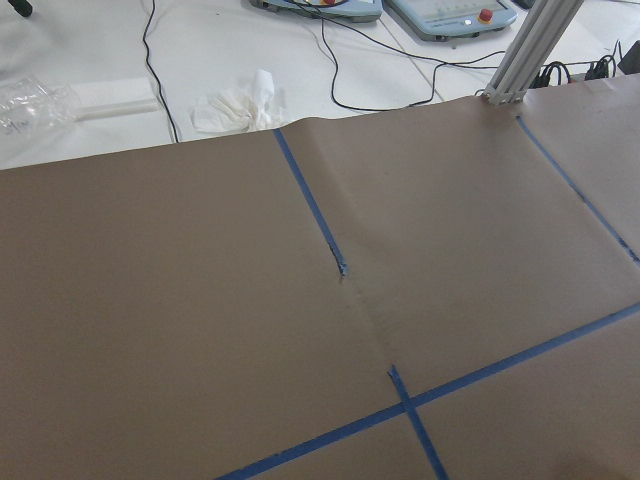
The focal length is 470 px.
> For this image, is the camera closer to point [258, 395] or not, when compared with point [109, 45]?
yes
> Length of the straight line joining point [248, 395] and point [369, 28] in mm?
Best guess: 868 millimeters.
> Depth estimate for point [582, 273], please. Give it in mm.
Approximately 595 millimeters.
> Can you tell how far point [369, 28] is from the camera in mm?
Depth: 1023 millimeters.
> Depth to point [248, 395], please. Give it in mm.
437 millimeters.
> Which has the lower depth value, point [156, 356] or point [586, 225]?
point [156, 356]
